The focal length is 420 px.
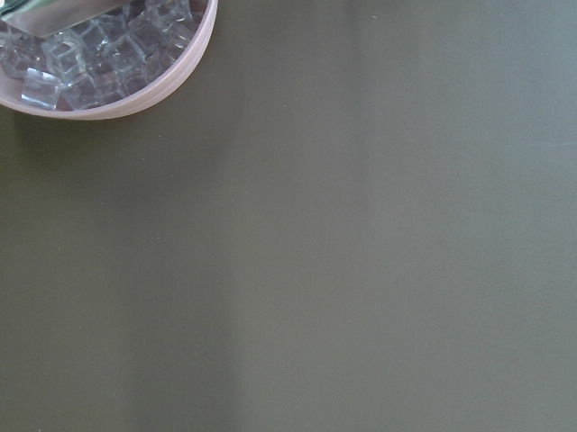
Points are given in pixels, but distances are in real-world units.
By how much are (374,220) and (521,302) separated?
5.63 inches

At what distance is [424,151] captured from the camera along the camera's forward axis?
1.179ft

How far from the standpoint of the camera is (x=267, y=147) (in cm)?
36.1

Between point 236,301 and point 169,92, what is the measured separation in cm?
17.7

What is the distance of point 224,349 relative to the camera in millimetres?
355

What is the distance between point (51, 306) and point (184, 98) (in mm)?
213

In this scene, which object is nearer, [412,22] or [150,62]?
[150,62]

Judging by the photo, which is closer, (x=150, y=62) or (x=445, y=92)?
(x=150, y=62)

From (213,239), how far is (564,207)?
0.303m

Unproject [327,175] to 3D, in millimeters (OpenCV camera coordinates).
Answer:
(33, -34, 359)

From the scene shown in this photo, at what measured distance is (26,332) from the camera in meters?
0.357

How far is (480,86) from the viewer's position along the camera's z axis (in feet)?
1.184

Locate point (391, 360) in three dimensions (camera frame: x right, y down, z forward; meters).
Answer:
(0.086, 0.124, 0.353)

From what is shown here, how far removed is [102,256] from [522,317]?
36.2 centimetres

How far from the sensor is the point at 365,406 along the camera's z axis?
0.352 meters

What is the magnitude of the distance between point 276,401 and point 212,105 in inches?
10.23

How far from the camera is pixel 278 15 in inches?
14.36

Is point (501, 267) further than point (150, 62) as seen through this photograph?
Yes

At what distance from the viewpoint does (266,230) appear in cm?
35.8

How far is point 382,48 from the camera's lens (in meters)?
0.363

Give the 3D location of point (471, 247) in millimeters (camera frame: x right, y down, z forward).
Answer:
(156, 28, 356)
